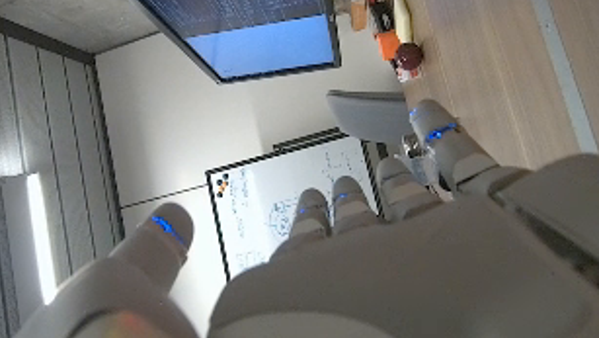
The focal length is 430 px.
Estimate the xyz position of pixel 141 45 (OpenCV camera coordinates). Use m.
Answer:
(-0.910, -0.650, 2.348)

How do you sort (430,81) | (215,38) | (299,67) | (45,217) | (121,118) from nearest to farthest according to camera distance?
(430,81) < (215,38) < (299,67) < (45,217) < (121,118)

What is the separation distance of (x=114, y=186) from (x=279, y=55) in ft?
5.310

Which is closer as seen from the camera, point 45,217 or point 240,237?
point 45,217

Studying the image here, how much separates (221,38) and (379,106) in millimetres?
658

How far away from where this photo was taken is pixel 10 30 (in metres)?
1.794

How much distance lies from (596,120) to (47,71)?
2269 mm

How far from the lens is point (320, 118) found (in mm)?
2237

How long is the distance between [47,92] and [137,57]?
0.546 meters

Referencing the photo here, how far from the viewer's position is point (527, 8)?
10.91 inches

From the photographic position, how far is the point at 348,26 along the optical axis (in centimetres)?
220.2

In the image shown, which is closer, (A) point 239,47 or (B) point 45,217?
(A) point 239,47

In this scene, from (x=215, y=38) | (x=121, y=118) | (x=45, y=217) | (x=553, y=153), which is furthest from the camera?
(x=121, y=118)

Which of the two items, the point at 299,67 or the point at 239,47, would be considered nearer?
the point at 239,47

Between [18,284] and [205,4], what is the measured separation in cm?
135.9

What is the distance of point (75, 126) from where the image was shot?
6.923 feet

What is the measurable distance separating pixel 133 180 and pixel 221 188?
642mm

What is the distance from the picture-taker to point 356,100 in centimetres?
144.6

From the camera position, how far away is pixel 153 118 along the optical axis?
233.6cm

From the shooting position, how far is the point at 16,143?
1.713m

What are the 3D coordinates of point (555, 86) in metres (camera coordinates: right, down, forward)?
(0.152, -0.047, 0.273)

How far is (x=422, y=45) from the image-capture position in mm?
790

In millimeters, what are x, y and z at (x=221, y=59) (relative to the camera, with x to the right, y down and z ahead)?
(-204, -261, 1079)
